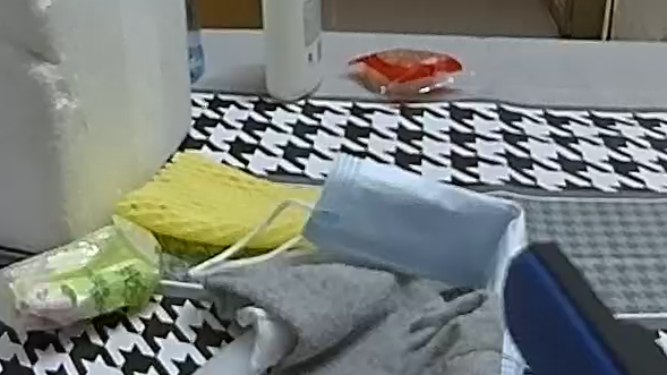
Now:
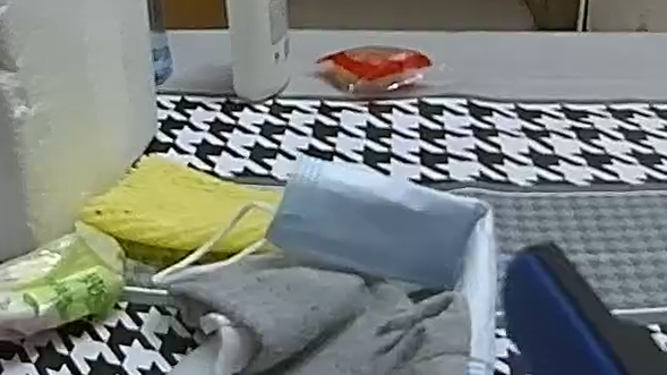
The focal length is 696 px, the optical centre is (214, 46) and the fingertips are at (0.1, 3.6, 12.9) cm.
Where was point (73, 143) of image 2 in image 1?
[108, 139]
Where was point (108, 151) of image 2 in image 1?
[143, 147]
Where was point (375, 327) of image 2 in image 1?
[407, 325]
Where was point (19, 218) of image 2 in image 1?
[55, 211]
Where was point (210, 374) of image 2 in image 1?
[245, 367]
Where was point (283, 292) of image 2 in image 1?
[318, 288]
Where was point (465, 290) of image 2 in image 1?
[497, 289]
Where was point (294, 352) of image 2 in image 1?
[329, 347]
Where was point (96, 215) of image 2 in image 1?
[132, 209]
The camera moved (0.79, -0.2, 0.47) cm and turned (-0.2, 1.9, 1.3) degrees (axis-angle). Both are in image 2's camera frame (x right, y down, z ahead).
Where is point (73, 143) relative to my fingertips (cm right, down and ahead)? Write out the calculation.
In image 1: (108, 139)
Lens distortion: too large to triangulate
Depth by eye ≈ 34.7 cm
Right of the camera ≈ -7.2 cm
Down from the camera ≈ 4.9 cm
Offset = (right, down, depth) - fingertips = (-7.2, 4.9, 34.7) - (0.1, 3.6, 12.9) = (-7.3, 1.3, 21.8) cm
Between the fingers? no
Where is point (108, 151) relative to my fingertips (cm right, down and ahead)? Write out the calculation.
In image 1: (143, 147)
Lens distortion: too large to triangulate
Depth by eye ≈ 38.7 cm
Right of the camera = (x - centre x) * depth / focal length = (108 - 214) * 38.7 / 696 = -5.9 cm
Down from the camera = (y - centre y) * depth / focal length = (151 - 46) * 38.7 / 696 = 5.8 cm
Offset = (right, down, depth) - fingertips = (-5.9, 5.8, 38.7) - (0.1, 3.6, 12.9) = (-6.0, 2.2, 25.8) cm
Between the fingers? no
